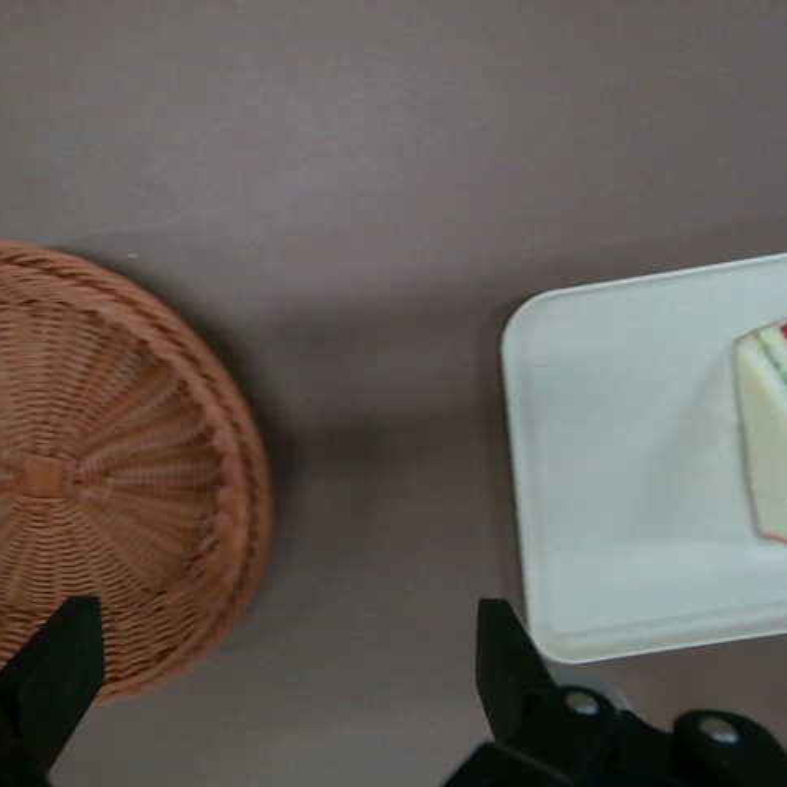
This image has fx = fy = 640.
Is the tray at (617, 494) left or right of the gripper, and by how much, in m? right by 0.197 m
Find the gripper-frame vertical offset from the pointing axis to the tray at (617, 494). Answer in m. down by 0.052 m
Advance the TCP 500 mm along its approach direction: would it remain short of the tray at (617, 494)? nope
